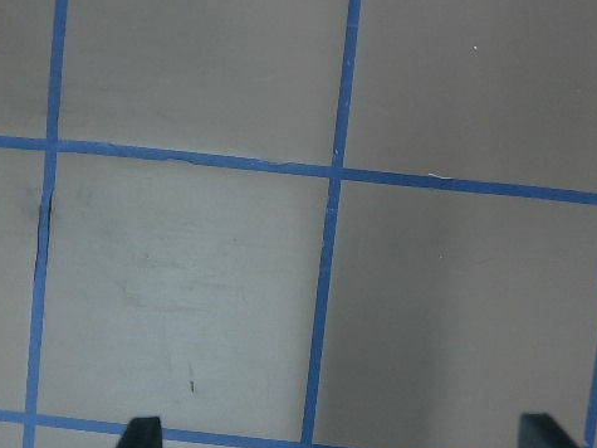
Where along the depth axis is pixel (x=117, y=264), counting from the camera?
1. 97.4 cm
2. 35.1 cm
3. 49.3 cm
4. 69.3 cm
3
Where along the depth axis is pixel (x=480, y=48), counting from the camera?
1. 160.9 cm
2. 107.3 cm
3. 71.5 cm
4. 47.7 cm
4
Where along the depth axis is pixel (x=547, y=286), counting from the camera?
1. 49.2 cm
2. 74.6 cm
1
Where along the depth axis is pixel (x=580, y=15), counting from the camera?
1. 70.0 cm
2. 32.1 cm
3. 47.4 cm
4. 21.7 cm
3
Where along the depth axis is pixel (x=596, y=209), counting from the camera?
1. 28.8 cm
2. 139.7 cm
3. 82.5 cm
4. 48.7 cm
4
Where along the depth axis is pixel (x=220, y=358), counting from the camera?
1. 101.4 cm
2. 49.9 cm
2
